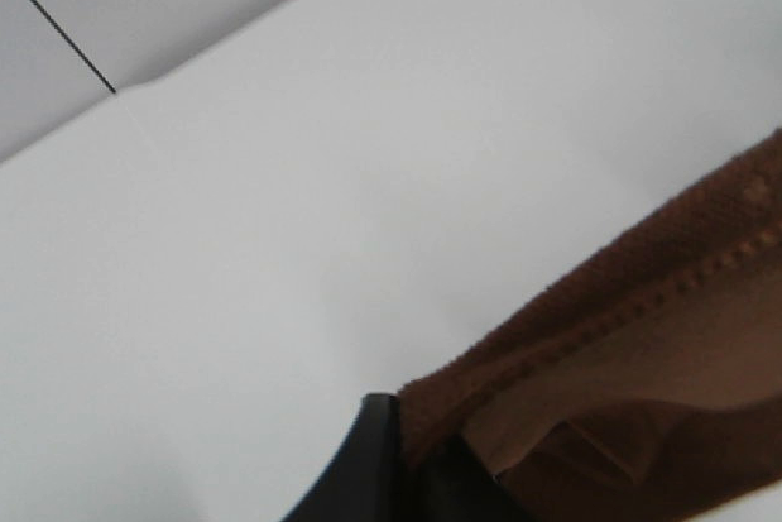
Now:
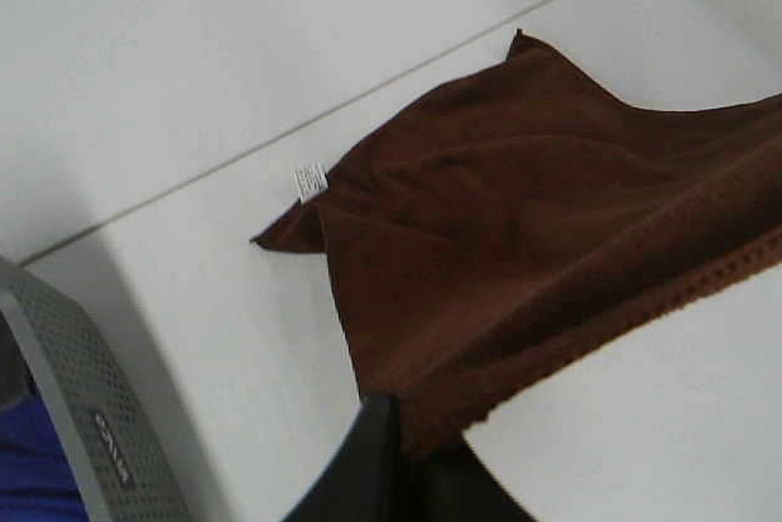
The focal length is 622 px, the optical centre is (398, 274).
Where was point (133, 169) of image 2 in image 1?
[264, 492]
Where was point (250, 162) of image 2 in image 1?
hidden
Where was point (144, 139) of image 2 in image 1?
[275, 450]
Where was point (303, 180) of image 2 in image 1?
hidden
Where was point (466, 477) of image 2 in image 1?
on the gripper
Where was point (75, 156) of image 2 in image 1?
[201, 479]
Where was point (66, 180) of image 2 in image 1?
[192, 512]
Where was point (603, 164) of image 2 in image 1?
out of view
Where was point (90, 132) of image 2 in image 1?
[217, 446]
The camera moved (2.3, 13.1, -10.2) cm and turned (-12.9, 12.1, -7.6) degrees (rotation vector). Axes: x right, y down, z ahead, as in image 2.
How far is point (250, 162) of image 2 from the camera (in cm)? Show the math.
In image 1: hidden, so can't triangulate
Depth by eye ≈ 56.4 cm
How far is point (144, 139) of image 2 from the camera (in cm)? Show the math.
In image 1: (275, 450)
Lens distortion: small
Without the rotation = (275, 450) rotated by (12.9, -12.1, 7.6) degrees = (123, 285)
Parallax in y = 285 - 139 = 146 px
Pixels from centre = 285 - 274 = 11 px
Depth = (focal length × move down - pixels from centre × move ahead) / parallax = (622 × 13.1 - 11 × (-10.2)) / 146 = (8148.2 - (-112.2)) / 146 = 8260.4 / 146 = 56.6 cm
